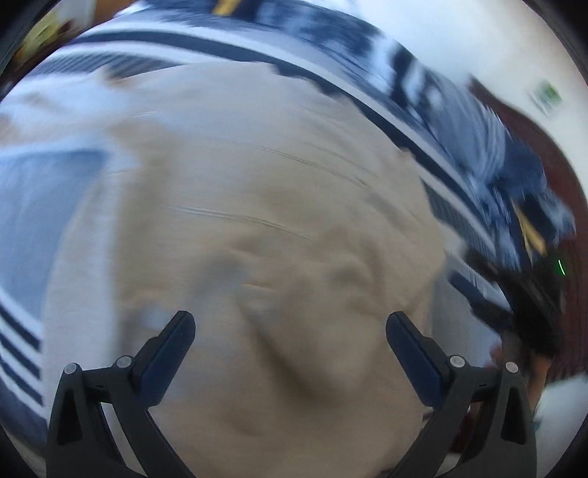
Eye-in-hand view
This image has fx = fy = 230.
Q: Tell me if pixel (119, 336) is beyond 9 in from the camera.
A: no
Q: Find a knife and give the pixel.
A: no knife visible
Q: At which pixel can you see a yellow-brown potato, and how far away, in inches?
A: not found
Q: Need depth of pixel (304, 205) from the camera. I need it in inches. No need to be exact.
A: 9
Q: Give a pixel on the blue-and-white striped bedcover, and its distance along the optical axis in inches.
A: (423, 121), 24 in
